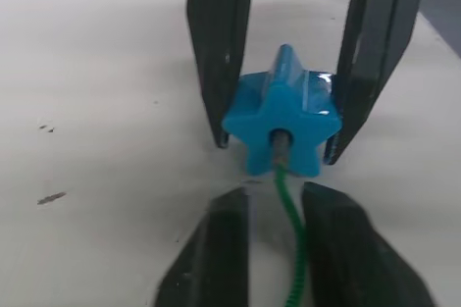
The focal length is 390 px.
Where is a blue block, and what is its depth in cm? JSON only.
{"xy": [287, 97], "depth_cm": 10.3}
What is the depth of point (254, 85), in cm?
12.0
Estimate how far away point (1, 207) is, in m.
0.115
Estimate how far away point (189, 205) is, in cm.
11.6
